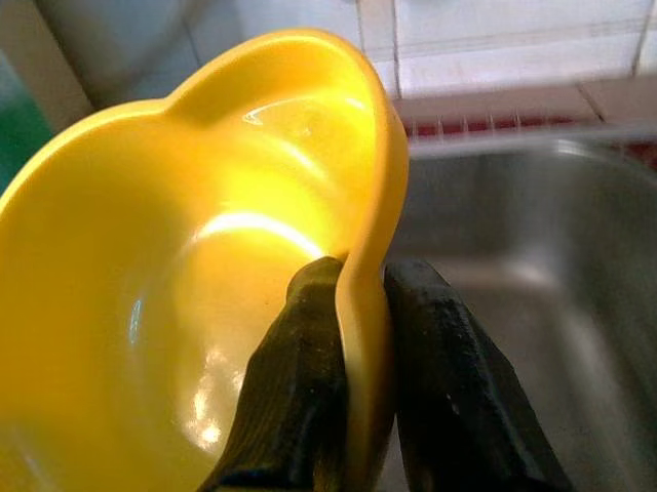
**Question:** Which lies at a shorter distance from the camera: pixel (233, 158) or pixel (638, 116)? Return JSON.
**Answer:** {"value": "pixel (233, 158)"}

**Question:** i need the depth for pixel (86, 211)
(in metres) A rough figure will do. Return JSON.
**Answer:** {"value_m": 0.12}

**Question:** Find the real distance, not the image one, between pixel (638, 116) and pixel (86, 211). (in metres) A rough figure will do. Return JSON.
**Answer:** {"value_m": 0.35}

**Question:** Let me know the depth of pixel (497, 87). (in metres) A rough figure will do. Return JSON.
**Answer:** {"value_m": 0.36}

